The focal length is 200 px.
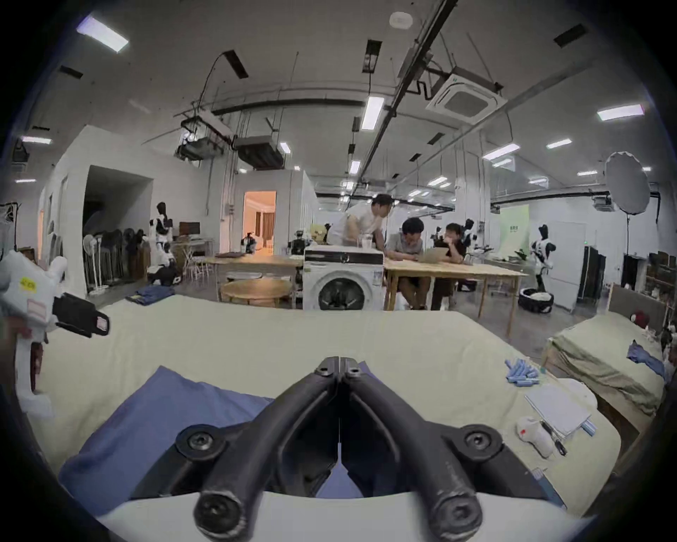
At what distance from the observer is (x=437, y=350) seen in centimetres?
63.6

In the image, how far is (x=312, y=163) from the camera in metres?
8.52

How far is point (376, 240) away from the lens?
7.571 ft

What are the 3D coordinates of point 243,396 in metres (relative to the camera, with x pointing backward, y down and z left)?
(-0.377, 0.293, 0.221)

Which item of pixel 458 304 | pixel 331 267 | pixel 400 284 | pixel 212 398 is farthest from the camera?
pixel 458 304

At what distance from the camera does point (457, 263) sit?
6.763 feet

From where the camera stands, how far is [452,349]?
63.4cm

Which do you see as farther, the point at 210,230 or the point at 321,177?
the point at 321,177

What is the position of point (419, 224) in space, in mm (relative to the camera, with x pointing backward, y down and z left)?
(-2116, -522, -914)

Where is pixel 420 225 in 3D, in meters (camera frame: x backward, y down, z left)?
(-2.123, -0.516, -0.934)

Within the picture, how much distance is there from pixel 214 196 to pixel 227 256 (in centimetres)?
498.9

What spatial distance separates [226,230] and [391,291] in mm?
5981

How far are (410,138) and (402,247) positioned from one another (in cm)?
718.6

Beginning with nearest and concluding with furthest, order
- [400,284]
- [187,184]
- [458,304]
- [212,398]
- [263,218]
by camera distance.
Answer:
[212,398] < [400,284] < [458,304] < [187,184] < [263,218]

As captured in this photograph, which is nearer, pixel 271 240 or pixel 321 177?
pixel 271 240

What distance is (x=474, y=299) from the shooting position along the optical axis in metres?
3.30

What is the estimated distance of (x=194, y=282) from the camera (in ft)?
10.89

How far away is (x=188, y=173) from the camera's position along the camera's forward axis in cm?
427.0

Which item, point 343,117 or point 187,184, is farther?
point 343,117

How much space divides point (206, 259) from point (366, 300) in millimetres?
1379

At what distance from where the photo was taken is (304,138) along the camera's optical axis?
7398 millimetres

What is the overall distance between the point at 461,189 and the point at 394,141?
3.64 m

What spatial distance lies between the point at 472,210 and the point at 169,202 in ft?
29.49
